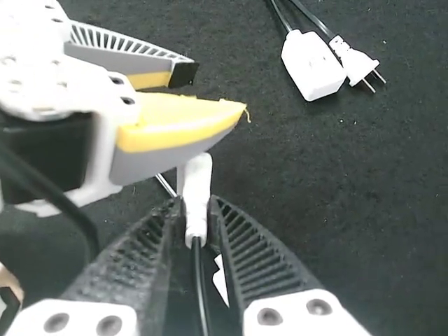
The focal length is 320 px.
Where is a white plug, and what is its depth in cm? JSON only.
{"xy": [316, 71], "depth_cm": 22.6}
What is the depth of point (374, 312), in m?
0.188
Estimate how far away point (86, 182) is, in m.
0.114
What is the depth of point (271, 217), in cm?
21.0
